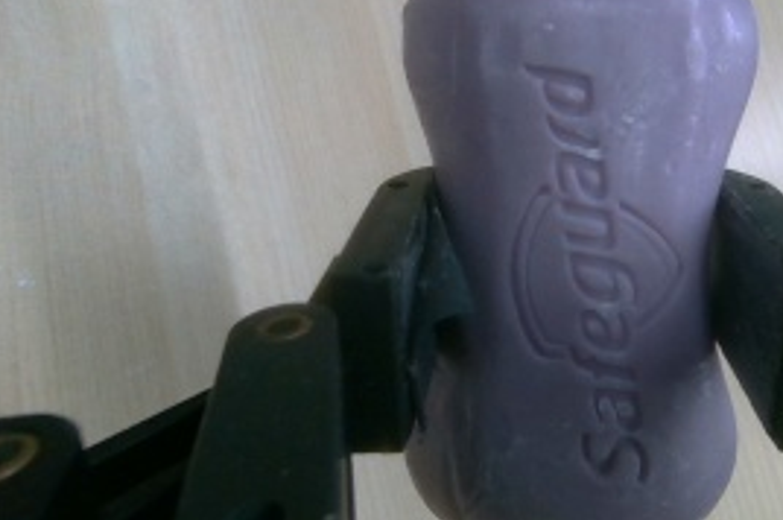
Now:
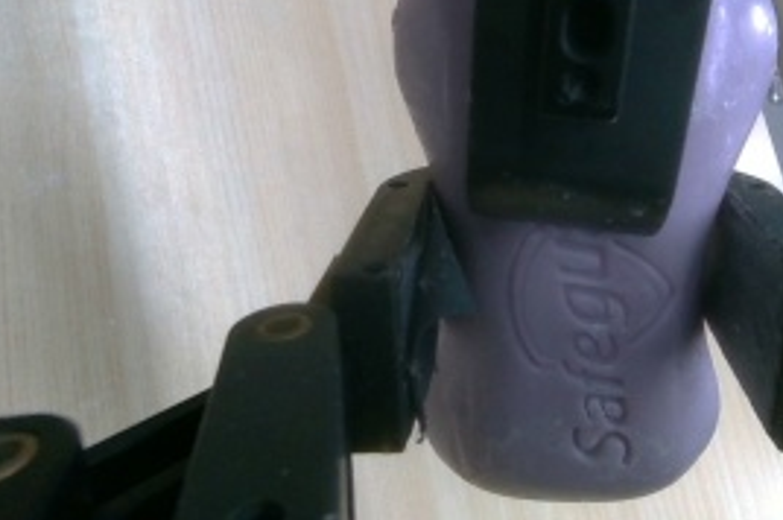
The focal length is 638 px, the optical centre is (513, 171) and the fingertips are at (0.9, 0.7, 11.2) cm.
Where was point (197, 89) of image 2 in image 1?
[227, 52]
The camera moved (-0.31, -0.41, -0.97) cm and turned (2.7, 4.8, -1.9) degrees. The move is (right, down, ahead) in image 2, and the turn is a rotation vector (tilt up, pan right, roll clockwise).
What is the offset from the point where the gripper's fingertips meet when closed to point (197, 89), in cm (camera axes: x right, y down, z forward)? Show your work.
In image 1: (227, 52)
Lens distortion: small
Corrected for the turn = (227, 52) rotated by (-2.7, -4.8, 1.9) degrees = (167, 68)
Shift in x = 167 - 197 = -30 px
Pixels from centre = 167 - 513 = -346 px
Depth = (focal length * move right - pixels from centre * move ahead) / shift = (638 * (-0.31) - (-346) * (-0.97)) / (-30) = (-197.78 - 335.62) / (-30) = -533.4 / (-30) = 17.8 cm
Right of the camera = (x - centre x) * depth / focal length = (197 - 513) * 17.8 / 638 = -8.8 cm
Down from the camera = (y - centre y) * depth / focal length = (89 - 171) * 17.8 / 638 = -2.3 cm
From the fingertips = (right, down, depth) - fingertips = (-8.8, -2.3, 17.8) - (0.9, 0.7, 11.2) = (-9.7, -3.0, 6.6) cm
Would closing now pinch that exact spot? no
